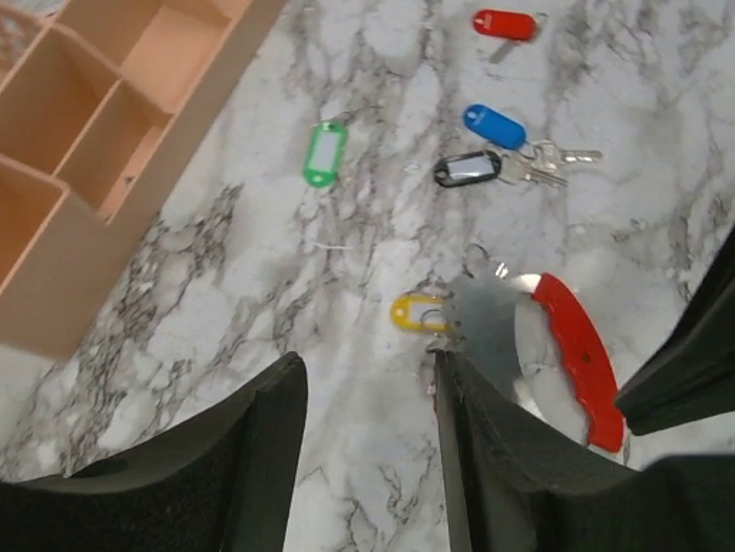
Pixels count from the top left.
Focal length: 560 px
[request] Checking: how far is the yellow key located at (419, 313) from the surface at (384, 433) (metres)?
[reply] 0.078 m
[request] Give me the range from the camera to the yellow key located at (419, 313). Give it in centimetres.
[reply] 36.0 cm
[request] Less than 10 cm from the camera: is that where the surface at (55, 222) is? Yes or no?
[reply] no
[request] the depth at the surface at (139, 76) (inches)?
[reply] 15.0 in
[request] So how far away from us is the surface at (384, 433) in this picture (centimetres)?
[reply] 33.7 cm
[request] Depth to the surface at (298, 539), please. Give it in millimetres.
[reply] 319 mm
